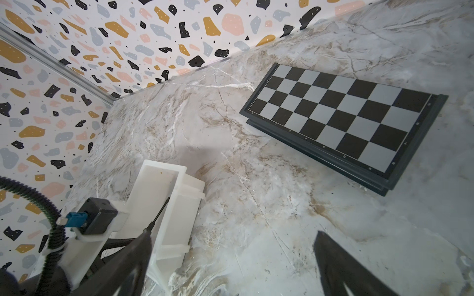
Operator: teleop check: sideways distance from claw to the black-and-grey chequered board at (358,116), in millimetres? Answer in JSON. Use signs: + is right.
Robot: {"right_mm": 170}
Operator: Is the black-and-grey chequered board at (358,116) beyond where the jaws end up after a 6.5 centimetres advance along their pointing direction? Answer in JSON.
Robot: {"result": true}
